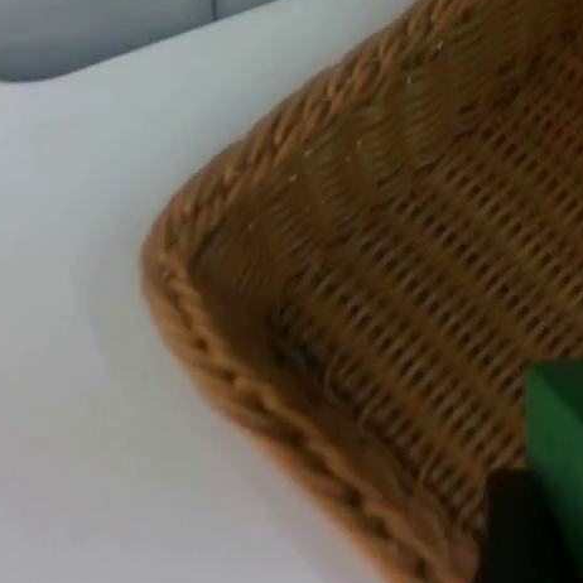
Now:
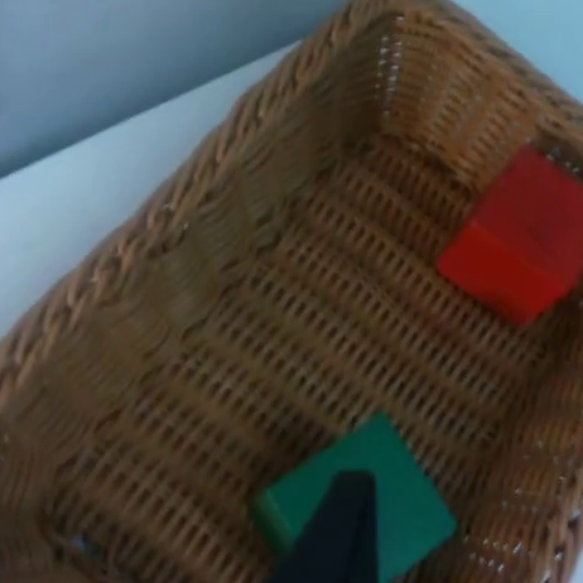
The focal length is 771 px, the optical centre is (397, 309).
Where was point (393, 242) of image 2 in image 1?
out of view
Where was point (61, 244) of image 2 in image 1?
[303, 75]
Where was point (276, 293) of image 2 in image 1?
[509, 150]
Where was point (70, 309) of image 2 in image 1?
[329, 101]
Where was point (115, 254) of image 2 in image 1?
[375, 56]
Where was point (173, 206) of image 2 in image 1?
[434, 17]
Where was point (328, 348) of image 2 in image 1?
[556, 211]
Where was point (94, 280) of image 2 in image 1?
[352, 79]
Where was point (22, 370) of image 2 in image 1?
[279, 150]
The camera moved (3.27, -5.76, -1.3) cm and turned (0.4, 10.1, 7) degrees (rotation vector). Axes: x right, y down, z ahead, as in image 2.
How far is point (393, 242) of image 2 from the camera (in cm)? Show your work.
Same point in image 1: out of view, so can't triangulate
Depth ~ 35.4 cm
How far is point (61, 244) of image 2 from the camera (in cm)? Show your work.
Same point in image 1: (303, 75)
Lens distortion: small
Without the rotation = (303, 75) rotated by (-0.4, -10.1, -7) degrees = (132, 93)
Disparity in y = 93 - 244 = -151 px
Pixels from centre = 93 - 309 = -216 px
Depth = (focal length * move down - pixels from centre * move ahead) / disparity = (771 * (-5.76) - (-216) * (-1.3)) / (-151) = (-4440.96 - 280.8) / (-151) = -4721.76 / (-151) = 31.3 cm
